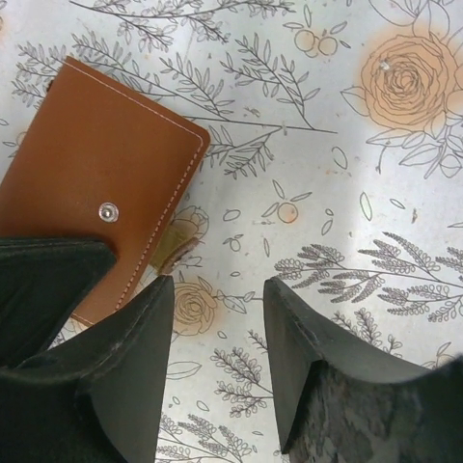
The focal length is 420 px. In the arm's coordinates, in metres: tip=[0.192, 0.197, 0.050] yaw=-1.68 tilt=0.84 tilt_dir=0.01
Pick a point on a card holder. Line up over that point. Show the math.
Card holder: pixel (95, 182)
Spot straight below the gripper: (232, 271)
Error right in the image ≈ -0.059 m
Error up in the image ≈ 0.041 m
Image right, in the arm's axes = (cos(yaw), sin(yaw)) = (cos(-1.68), sin(-1.68)) = (-0.109, -0.994)
Image up, in the arm's axes = (-sin(yaw), cos(yaw)) = (0.994, -0.109)
Move = error right × image right + error up × image up = -0.059 × (-0.109, -0.994) + 0.041 × (0.994, -0.109) = (0.047, 0.054) m
Goal = tip + move = (0.192, 0.197) + (0.047, 0.054) = (0.239, 0.251) m
Length of the move = √(0.047² + 0.054²) = 0.072 m
Lined up already (within 0.02 m)? 0.072 ≥ 0.02, so no
